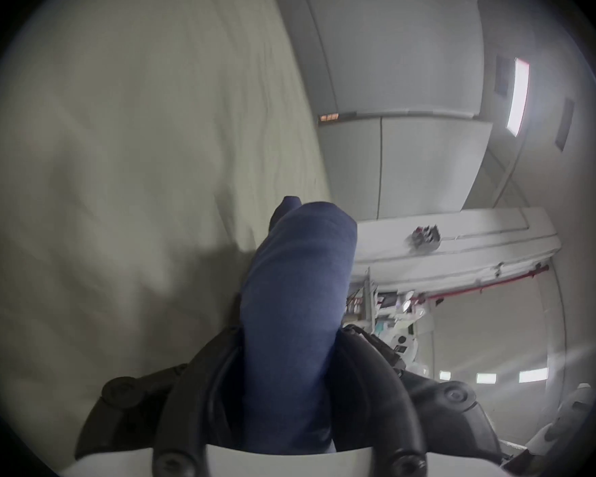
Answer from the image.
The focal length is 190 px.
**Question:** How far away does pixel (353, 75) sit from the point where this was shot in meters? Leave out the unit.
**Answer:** 0.93

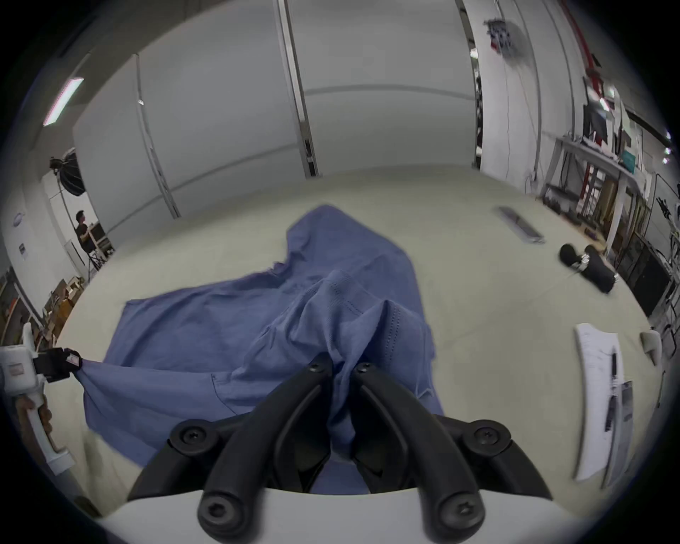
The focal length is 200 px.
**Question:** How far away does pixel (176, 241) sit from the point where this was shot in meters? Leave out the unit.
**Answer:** 0.51

